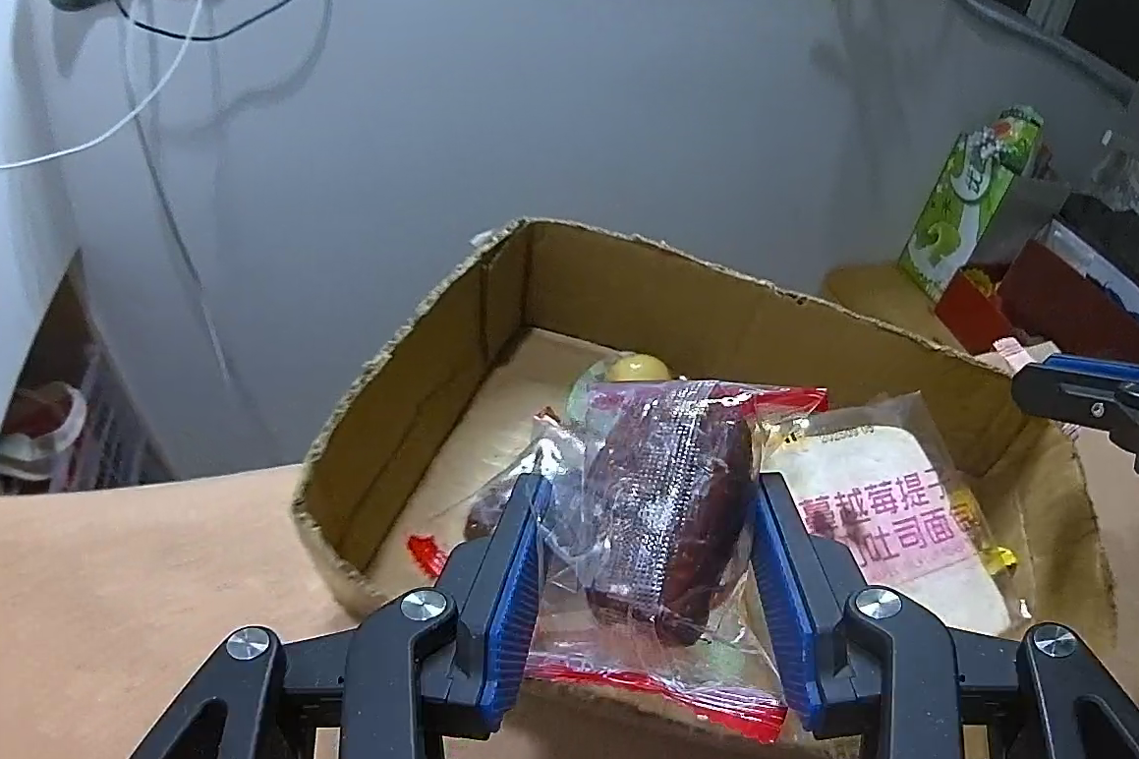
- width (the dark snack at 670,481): 0.030 m
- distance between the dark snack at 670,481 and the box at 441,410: 0.146 m
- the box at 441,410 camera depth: 0.223 m
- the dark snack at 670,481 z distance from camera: 0.104 m
